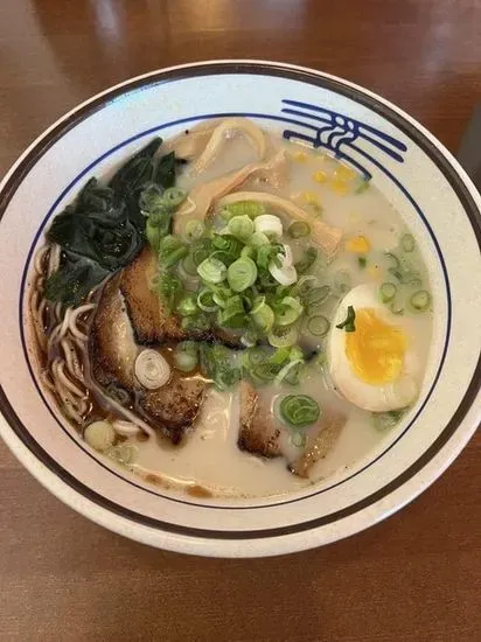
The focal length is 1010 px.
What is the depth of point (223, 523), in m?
0.384
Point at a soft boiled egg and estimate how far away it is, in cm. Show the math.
Position in the image: (374, 354)
Edges: (355, 287), (389, 409)
Apparent span = sqrt((389 - 355)^2 + (409 - 287)^2) = 127 px
Physical span ≈ 5.5 cm
Distance = focal length * physical span / apparent span = 1010 * 5.5 / 127 = 43.7 cm
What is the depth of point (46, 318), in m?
0.457
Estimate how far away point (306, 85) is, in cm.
48.7
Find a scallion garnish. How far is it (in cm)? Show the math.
Position in the image: (299, 410)
Edges: (279, 406), (320, 413)
Apparent span = sqrt((320 - 279)^2 + (413 - 406)^2) = 42 px
Physical span ≈ 1.8 cm
Distance = focal length * physical span / apparent span = 1010 * 1.8 / 42 = 43.3 cm
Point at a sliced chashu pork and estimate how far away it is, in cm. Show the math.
Position in the image: (122, 363)
Edges: (96, 309), (185, 431)
Apparent span = sqrt((185 - 96)^2 + (431 - 309)^2) = 151 px
Physical span ≈ 6.6 cm
Distance = focal length * physical span / apparent span = 1010 * 6.6 / 151 = 44.1 cm
